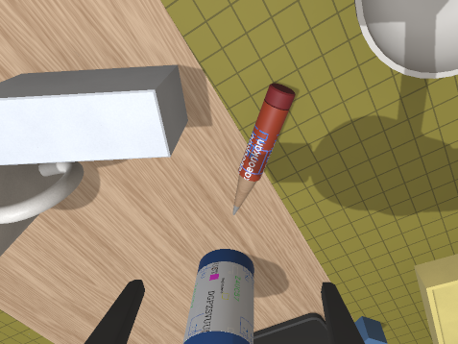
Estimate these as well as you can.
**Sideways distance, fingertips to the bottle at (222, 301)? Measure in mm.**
Left: 20mm

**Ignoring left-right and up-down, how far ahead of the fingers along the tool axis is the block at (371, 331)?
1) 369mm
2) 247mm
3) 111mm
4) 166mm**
3)

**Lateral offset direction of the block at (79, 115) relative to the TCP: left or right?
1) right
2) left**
2)

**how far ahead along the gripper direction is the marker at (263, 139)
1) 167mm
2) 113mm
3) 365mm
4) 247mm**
2)

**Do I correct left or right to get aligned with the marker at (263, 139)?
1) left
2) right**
2)

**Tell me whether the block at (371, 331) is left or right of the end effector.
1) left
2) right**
2)

